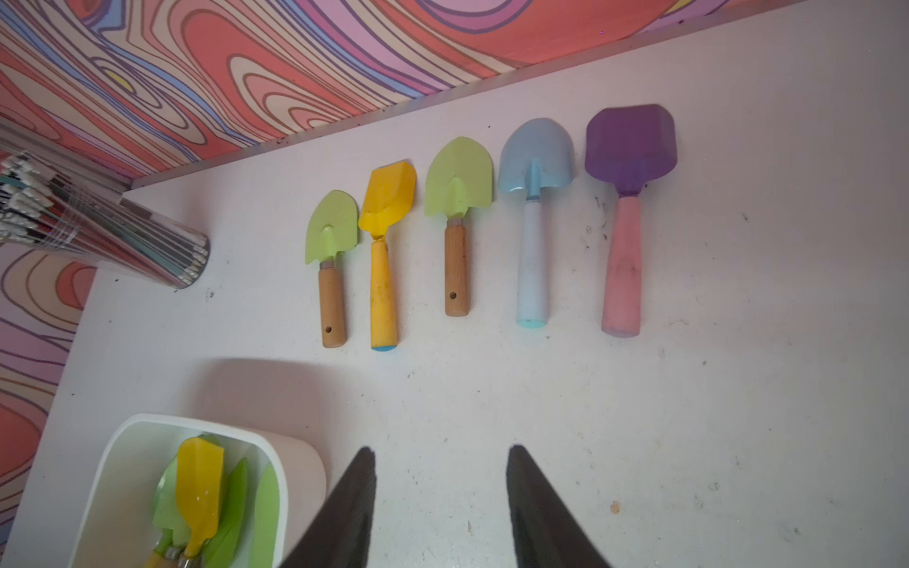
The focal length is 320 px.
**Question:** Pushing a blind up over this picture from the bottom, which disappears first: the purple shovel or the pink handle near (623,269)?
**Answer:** the pink handle

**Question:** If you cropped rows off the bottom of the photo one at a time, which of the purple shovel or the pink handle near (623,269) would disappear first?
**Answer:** the pink handle

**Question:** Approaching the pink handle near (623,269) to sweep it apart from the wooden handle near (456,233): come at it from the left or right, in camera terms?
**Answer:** left

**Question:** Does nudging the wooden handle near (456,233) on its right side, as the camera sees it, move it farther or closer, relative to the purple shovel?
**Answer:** farther

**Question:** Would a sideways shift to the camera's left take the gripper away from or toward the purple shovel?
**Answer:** away from

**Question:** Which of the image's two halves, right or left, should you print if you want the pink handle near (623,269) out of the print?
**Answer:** left

